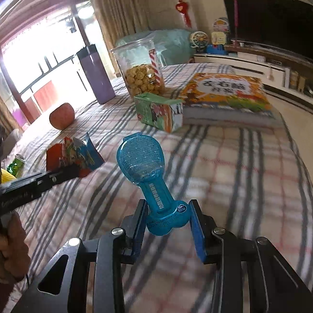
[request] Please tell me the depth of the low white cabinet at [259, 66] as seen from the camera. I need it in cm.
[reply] 100.7 cm.
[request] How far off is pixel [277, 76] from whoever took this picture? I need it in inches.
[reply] 36.2 in.
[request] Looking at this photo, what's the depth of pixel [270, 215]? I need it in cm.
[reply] 9.3 cm.
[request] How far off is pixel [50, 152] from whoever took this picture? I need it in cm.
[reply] 15.6 cm.
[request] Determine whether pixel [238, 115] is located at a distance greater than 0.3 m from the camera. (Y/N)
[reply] N.
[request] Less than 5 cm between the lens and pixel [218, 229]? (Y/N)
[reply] N.
